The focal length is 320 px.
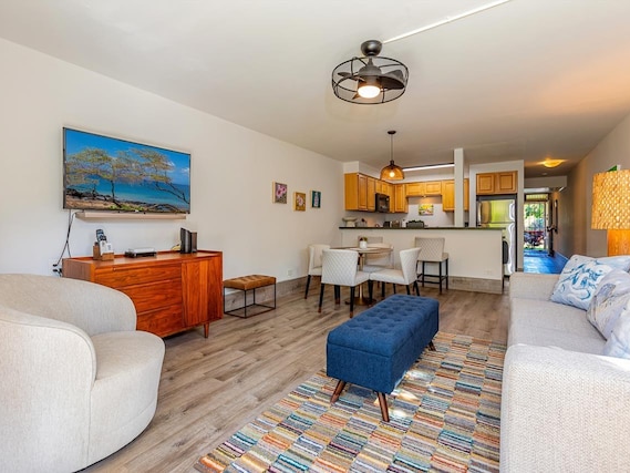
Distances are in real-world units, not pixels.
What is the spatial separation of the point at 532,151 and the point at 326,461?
6402 mm

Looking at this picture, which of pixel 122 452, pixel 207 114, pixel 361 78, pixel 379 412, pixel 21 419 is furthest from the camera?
pixel 207 114

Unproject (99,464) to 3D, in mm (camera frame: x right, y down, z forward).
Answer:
(-1035, 1094, 1524)

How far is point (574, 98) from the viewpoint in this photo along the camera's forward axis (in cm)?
342

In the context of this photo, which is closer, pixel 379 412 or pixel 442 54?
pixel 379 412

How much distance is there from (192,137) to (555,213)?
40.1 feet

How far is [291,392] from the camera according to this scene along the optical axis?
2.18 meters

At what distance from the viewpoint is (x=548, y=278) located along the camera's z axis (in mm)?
2833

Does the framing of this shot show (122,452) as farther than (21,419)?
Yes

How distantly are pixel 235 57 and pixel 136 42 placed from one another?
0.72 m

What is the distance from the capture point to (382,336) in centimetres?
194

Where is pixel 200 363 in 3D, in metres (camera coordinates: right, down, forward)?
(-0.93, 1.04, 2.61)

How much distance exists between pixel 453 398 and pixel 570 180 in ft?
29.4

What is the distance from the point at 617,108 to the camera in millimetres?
3738

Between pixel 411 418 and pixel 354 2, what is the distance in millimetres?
2530

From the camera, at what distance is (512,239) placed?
6.58 meters

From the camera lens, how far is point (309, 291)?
5.45 meters

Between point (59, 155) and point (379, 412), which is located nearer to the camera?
point (379, 412)

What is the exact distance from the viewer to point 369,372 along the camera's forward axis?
6.17ft

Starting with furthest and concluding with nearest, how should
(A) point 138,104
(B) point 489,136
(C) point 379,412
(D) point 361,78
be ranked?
(B) point 489,136 > (A) point 138,104 > (D) point 361,78 > (C) point 379,412

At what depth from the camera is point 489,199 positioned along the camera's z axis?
6.97 metres

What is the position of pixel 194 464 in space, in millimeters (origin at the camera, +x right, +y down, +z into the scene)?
(-579, 1095, 1526)

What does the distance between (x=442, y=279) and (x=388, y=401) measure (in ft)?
14.0
